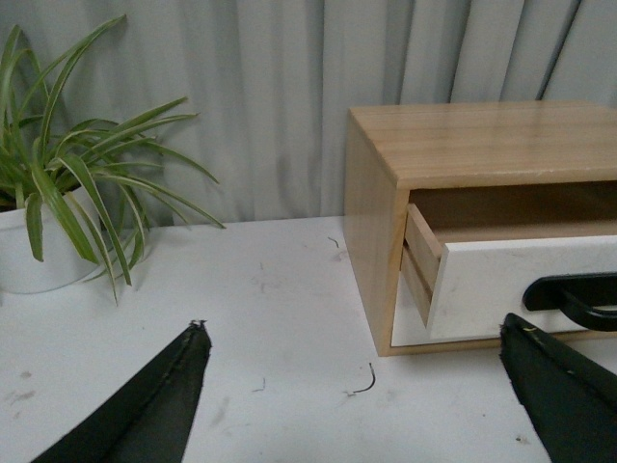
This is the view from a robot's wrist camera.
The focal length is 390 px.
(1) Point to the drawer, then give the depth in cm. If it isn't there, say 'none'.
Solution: (521, 284), 25.9 cm
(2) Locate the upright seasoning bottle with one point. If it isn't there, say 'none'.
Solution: none
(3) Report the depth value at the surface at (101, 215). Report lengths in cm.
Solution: By my estimate, the surface at (101, 215) is 48.0 cm from the camera.
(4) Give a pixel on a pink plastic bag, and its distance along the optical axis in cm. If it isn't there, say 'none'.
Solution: none
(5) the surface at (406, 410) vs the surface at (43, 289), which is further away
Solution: Measured from the camera, the farther of the surface at (406, 410) and the surface at (43, 289) is the surface at (43, 289).
